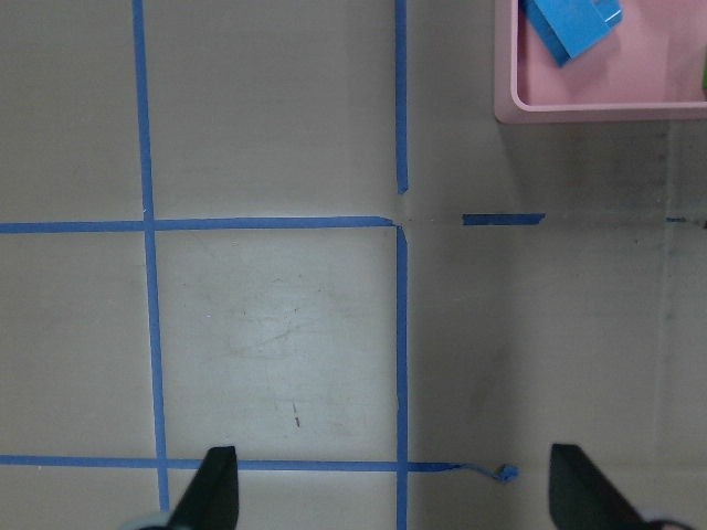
Prompt: Teleop check: in the wrist view, should I jog up or down to line up with the blue block at x=572, y=24, and how far in millimeters? Answer in a sentence.
Response: Looking through the wrist camera, the vertical separation between the gripper's forward line and the blue block at x=572, y=24 is 224 mm up.

Prompt: How far must the arm move sideways so the gripper is aligned with the blue block at x=572, y=24 in millimeters? Answer in a sentence.
Response: The side offset from the fingertips to the blue block at x=572, y=24 works out to 161 mm to the right.

Prompt: Along the tool's pointing axis, how far past the tip is the blue block at x=572, y=24 in millimeters? Answer in a sentence.
Response: Along the tool axis, the blue block at x=572, y=24 sits beyond the tool tip by 282 mm.

